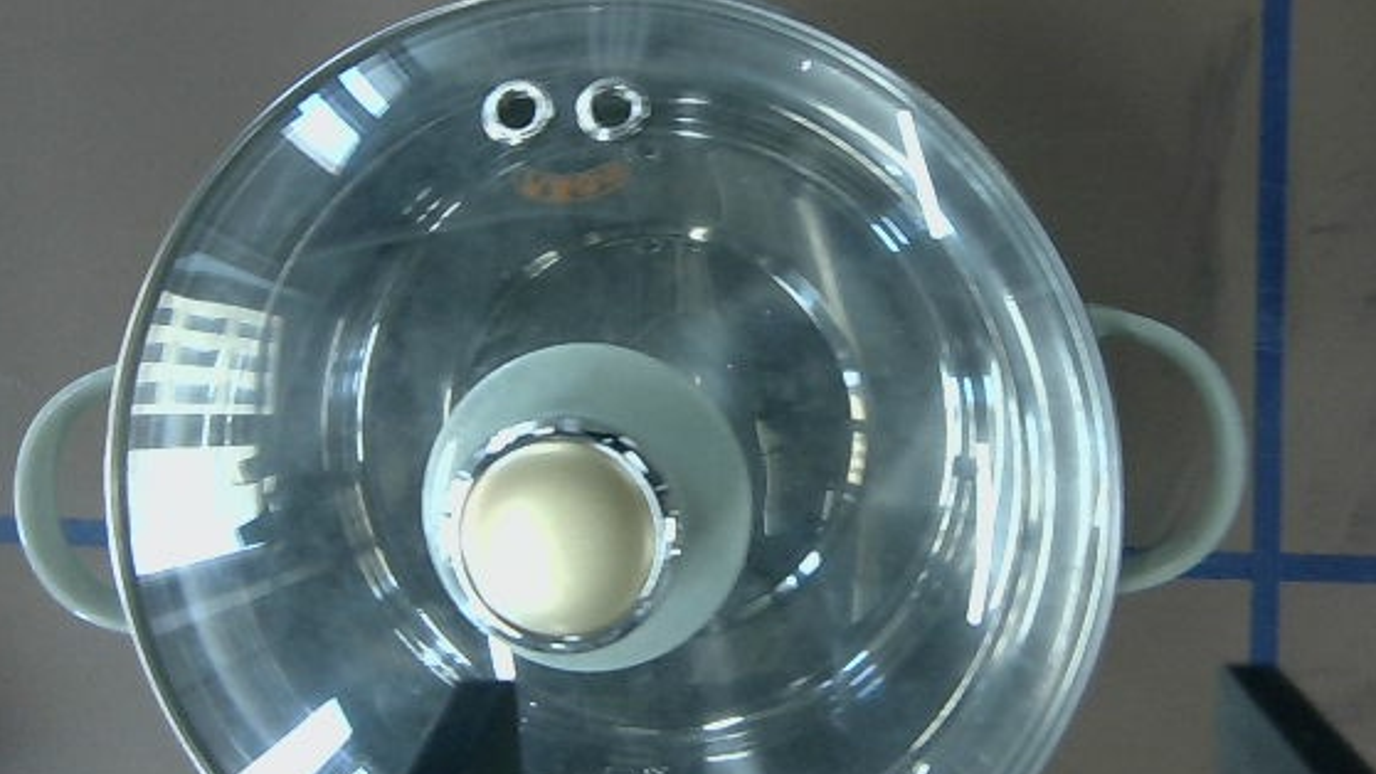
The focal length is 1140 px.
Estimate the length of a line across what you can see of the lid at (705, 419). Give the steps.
Real size ≈ 23.9 cm
Opposite edges: (114, 419), (1110, 419)
Size in the image = 1110 - 114 = 996 px
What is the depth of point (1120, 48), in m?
0.40
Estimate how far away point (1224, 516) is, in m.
0.28
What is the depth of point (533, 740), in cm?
33.9
